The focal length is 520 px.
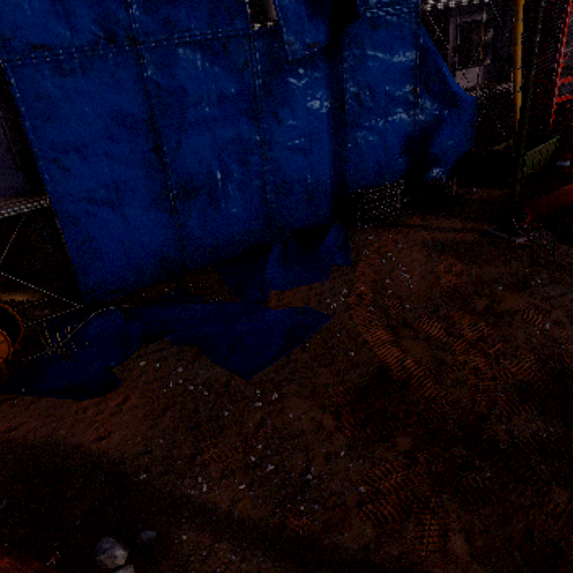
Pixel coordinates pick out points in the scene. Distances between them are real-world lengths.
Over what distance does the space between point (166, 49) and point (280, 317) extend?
30.7 feet

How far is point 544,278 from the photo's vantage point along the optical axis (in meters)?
17.5

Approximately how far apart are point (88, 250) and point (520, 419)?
14.5m

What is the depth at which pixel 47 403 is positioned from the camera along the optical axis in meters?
14.3

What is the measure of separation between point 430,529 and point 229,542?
3.91m

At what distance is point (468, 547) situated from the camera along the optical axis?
940cm

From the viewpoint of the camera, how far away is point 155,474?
38.3 ft

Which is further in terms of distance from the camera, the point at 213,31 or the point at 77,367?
the point at 213,31

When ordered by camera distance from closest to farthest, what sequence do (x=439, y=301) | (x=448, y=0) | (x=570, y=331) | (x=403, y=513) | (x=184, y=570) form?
(x=184, y=570), (x=403, y=513), (x=570, y=331), (x=439, y=301), (x=448, y=0)

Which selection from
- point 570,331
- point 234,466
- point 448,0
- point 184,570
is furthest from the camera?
point 448,0

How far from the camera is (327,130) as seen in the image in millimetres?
21659

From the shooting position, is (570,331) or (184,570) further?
(570,331)

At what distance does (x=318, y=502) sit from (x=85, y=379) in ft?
26.5

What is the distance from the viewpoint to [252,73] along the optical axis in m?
19.1

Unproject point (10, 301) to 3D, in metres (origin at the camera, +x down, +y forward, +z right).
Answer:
(0.63, 19.70, -10.30)

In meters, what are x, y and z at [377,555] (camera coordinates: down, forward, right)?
(5.03, 9.31, 1.70)

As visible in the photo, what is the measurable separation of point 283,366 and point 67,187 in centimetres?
916

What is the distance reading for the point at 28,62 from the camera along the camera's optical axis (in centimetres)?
1545

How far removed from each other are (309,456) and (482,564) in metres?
4.13

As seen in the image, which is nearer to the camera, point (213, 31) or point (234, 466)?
point (234, 466)

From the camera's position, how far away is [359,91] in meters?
21.8

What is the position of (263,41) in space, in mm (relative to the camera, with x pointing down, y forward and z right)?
(-8567, 18932, -770)

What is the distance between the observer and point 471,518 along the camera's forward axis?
9.92 m
